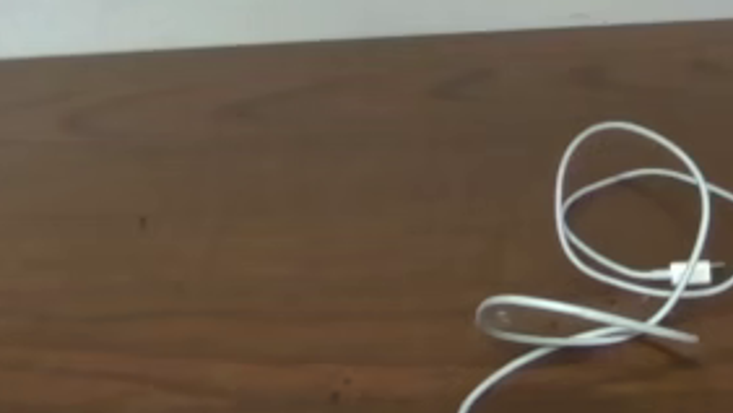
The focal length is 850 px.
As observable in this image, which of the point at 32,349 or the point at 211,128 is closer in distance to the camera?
the point at 32,349

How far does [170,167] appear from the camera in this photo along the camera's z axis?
48.5 centimetres

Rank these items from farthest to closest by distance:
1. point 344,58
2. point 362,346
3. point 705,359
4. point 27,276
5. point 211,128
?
point 344,58 → point 211,128 → point 27,276 → point 362,346 → point 705,359

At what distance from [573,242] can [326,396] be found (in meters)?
0.139

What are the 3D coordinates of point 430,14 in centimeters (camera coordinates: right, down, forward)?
(4.7, -14.0, 60.8)

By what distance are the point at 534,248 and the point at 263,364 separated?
0.440 ft

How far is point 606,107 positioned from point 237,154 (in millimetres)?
218

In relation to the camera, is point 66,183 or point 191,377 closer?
point 191,377

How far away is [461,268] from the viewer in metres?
0.385

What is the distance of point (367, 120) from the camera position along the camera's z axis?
50.6cm

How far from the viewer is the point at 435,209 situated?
0.424 m

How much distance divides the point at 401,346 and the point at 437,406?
3.5cm

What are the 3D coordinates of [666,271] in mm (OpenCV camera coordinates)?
(133, 29, 369)

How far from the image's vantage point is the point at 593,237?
39.3 centimetres

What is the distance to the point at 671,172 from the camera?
1.394 ft

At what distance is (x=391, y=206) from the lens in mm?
430

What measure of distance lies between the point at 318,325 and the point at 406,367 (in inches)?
1.83

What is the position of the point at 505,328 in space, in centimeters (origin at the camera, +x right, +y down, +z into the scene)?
(5.8, 5.0, 35.0)

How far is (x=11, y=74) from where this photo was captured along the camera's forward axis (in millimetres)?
616

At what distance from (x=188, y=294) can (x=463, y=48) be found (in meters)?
0.286

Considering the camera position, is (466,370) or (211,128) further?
(211,128)

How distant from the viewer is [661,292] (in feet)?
1.175

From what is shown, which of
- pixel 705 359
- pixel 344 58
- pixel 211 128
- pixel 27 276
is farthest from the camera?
pixel 344 58
